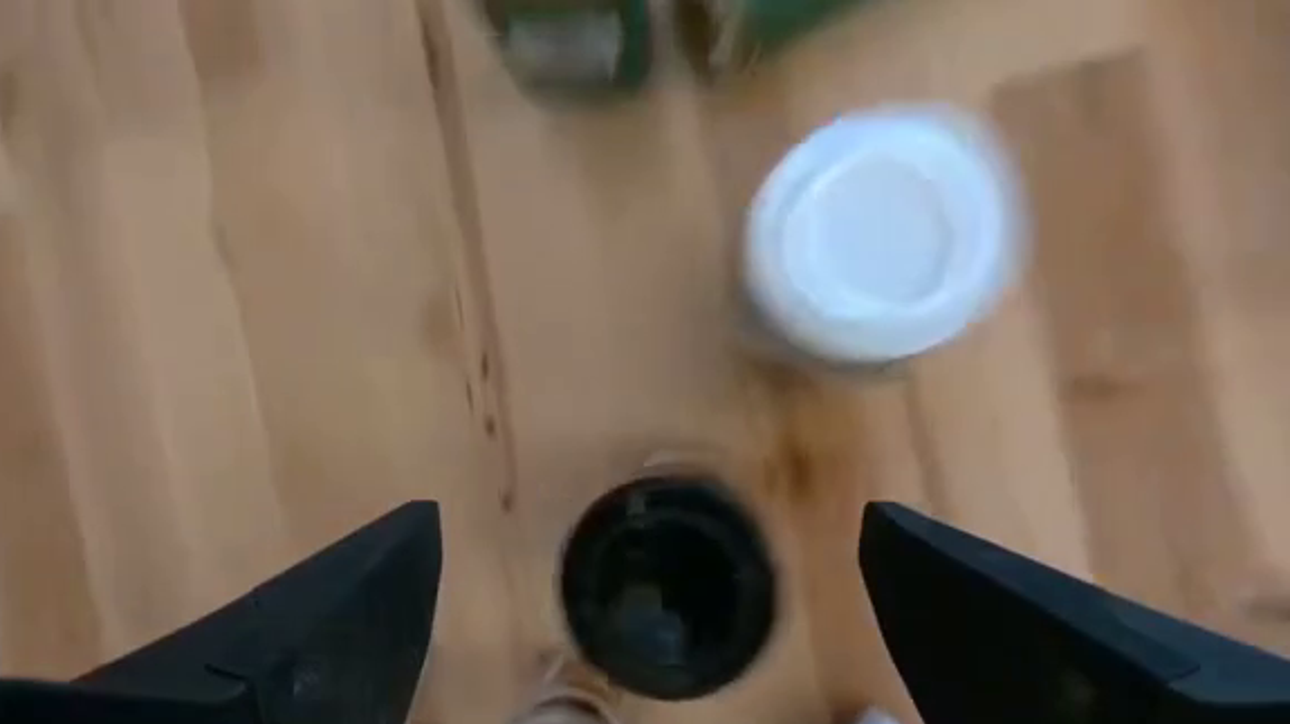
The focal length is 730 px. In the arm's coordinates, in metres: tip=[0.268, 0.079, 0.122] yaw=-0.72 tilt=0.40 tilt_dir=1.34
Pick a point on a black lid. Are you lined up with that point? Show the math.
Black lid: pixel (669, 581)
Where the gripper would land: (672, 504)
Error right in the image ≈ -0.001 m
Error up in the image ≈ -0.014 m
Image right, in the arm's axes = (cos(yaw), sin(yaw)) = (cos(-0.72), sin(-0.72)) = (0.752, -0.659)
Image up, in the arm's axes = (-sin(yaw), cos(yaw)) = (0.659, 0.752)
Move = error right * image right + error up * image up = -0.001 * (0.752, -0.659) + (-0.014) * (0.659, 0.752) = (-0.010, -0.010) m
Target = tip + move = (0.268, 0.079) + (-0.010, -0.010) = (0.258, 0.069) m
Distance to move = sqrt((-0.010)^2 + (-0.010)^2) = 0.014 m
Lined up (within 0.02 m)? 0.014 < 0.02, so yes
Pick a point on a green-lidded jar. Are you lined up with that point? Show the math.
Green-lidded jar: pixel (575, 43)
Where the gripper would land: (672, 504)
Error right in the image ≈ -0.033 m
Error up in the image ≈ 0.123 m
Image right, in the arm's axes = (cos(yaw), sin(yaw)) = (cos(-0.72), sin(-0.72)) = (0.752, -0.659)
Image up, in the arm's axes = (-sin(yaw), cos(yaw)) = (0.659, 0.752)
Move = error right * image right + error up * image up = -0.033 * (0.752, -0.659) + 0.123 * (0.659, 0.752) = (0.056, 0.114) m
Target = tip + move = (0.268, 0.079) + (0.056, 0.114) = (0.324, 0.193) m
Distance to move = sqrt(0.056^2 + 0.114^2) = 0.127 m
Lined up (within 0.02 m)? 0.127 >= 0.02, so no
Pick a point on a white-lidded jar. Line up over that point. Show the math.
White-lidded jar: pixel (882, 247)
Where the gripper would land: (672, 504)
Error right in the image ≈ 0.036 m
Error up in the image ≈ 0.047 m
Image right, in the arm's axes = (cos(yaw), sin(yaw)) = (cos(-0.72), sin(-0.72)) = (0.752, -0.659)
Image up, in the arm's axes = (-sin(yaw), cos(yaw)) = (0.659, 0.752)
Move = error right * image right + error up * image up = 0.036 * (0.752, -0.659) + 0.047 * (0.659, 0.752) = (0.058, 0.012) m
Target = tip + move = (0.268, 0.079) + (0.058, 0.012) = (0.326, 0.091) m
Distance to move = sqrt(0.058^2 + 0.012^2) = 0.059 m
Lined up already (within 0.02 m)? 0.059 >= 0.02, so no
